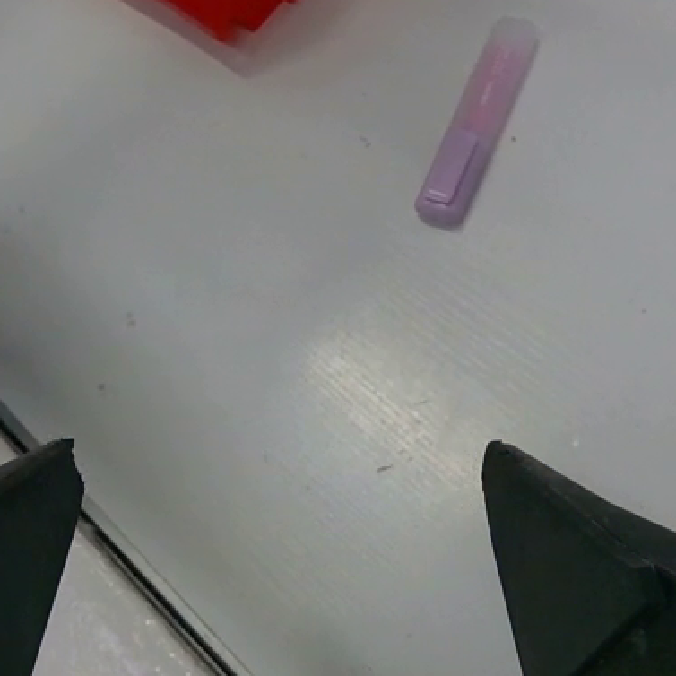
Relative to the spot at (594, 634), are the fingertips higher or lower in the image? The fingertips are higher in the image.
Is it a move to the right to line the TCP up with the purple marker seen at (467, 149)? yes
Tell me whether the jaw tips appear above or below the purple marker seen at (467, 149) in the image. The jaw tips appear below the purple marker seen at (467, 149) in the image.
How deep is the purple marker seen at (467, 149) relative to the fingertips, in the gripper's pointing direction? It's 22.2 cm.
